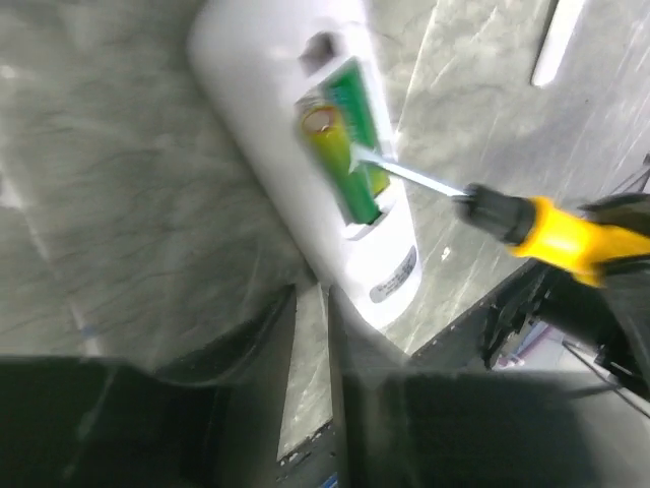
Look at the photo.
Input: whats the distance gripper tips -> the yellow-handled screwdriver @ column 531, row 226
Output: 7.8 centimeters
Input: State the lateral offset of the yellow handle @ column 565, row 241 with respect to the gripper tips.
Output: 7.3 centimeters right
